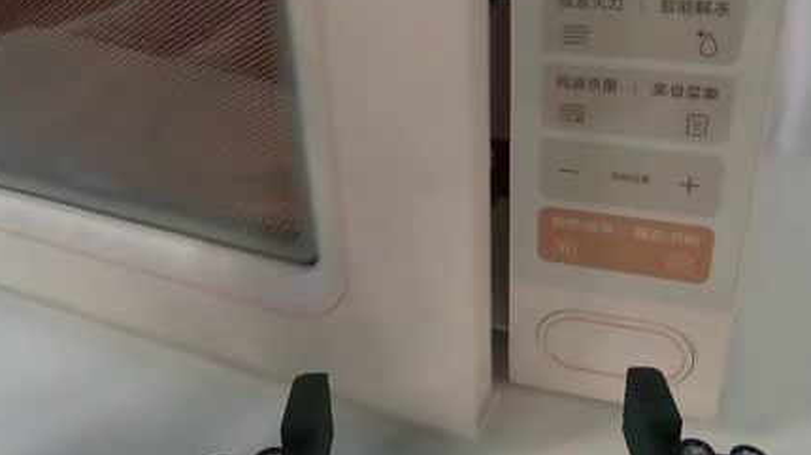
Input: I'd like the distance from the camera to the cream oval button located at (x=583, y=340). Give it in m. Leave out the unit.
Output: 0.280
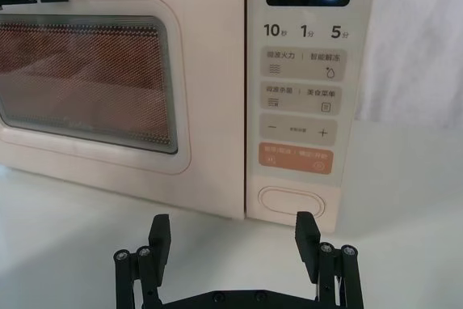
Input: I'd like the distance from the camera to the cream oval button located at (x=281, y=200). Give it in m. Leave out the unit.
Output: 0.281
